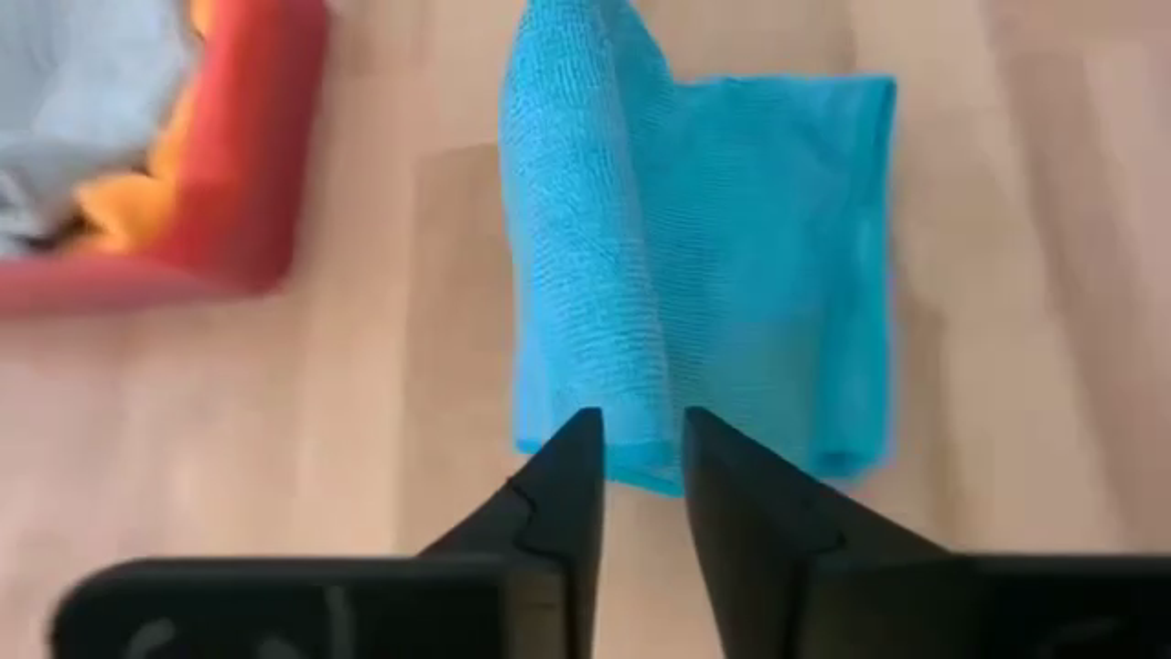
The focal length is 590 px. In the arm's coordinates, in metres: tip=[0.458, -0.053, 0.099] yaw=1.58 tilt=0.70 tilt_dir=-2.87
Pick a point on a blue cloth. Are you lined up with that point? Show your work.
Blue cloth: at (698, 191)
Spot straight below the gripper: (652, 446)
Gap right in the image: about 0.012 m
Gap up in the image: about 0.091 m
Image right, in the arm's axes = (cos(yaw), sin(yaw)) = (cos(1.58), sin(1.58)) = (-0.009, 1.000)
Image up, in the arm's axes = (-sin(yaw), cos(yaw)) = (-1.000, -0.009)
Move = gap right * image right + gap up * image up = 0.012 * (-0.009, 1.000) + 0.091 * (-1.000, -0.009) = (-0.091, 0.011) m
New position = tip + move = (0.458, -0.053) + (-0.091, 0.011) = (0.367, -0.042) m
Length of the move = sqrt((-0.091)^2 + 0.011^2) = 0.092 m
Lined up (within 0.02 m)? 0.092 >= 0.02, so no
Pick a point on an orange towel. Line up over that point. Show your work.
Orange towel: at (123, 200)
Spot straight below the gripper: (652, 446)
Gap right in the image: about -0.178 m
Gap up in the image: about 0.092 m
Image right, in the arm's axes = (cos(yaw), sin(yaw)) = (cos(1.58), sin(1.58)) = (-0.009, 1.000)
Image up, in the arm's axes = (-sin(yaw), cos(yaw)) = (-1.000, -0.009)
Move = gap right * image right + gap up * image up = -0.178 * (-0.009, 1.000) + 0.092 * (-1.000, -0.009) = (-0.090, -0.179) m
New position = tip + move = (0.458, -0.053) + (-0.090, -0.179) = (0.368, -0.232) m
Length of the move = sqrt((-0.090)^2 + (-0.179)^2) = 0.200 m
Lined up before the move (within 0.02 m)? 0.200 >= 0.02, so no
